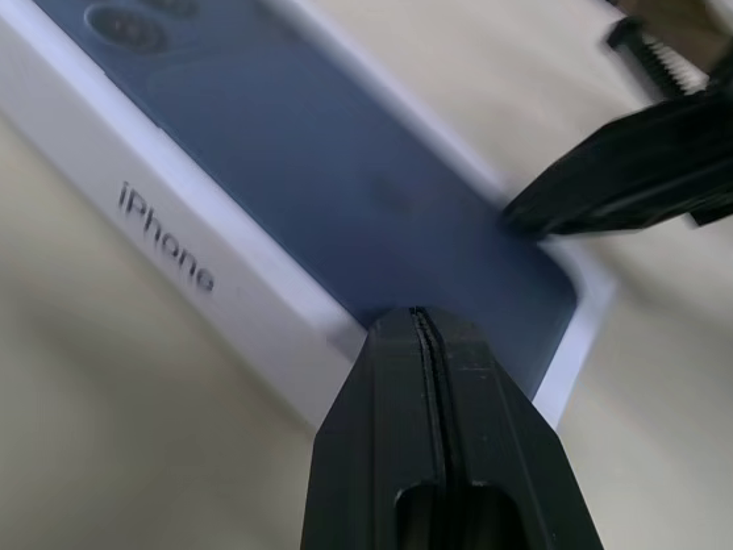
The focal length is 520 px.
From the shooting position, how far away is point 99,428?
3.88 inches

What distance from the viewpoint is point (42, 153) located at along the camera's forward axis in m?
0.119

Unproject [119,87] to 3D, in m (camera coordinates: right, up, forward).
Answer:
(-0.054, 0.041, 0.112)

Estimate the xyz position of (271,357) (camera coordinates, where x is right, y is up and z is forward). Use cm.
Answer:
(-1.9, -1.7, 10.6)

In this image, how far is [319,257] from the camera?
0.358ft

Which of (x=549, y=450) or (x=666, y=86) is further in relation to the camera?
(x=666, y=86)

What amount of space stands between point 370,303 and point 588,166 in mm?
74

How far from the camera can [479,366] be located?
0.232 feet

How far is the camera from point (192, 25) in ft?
0.448

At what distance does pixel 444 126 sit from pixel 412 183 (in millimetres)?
40

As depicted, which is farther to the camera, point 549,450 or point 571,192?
point 571,192

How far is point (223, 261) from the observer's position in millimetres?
103

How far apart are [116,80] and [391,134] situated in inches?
2.95

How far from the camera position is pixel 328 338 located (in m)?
0.099

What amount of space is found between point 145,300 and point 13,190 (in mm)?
40

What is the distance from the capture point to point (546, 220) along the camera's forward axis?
14.3cm

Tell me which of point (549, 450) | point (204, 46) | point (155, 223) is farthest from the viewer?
point (204, 46)
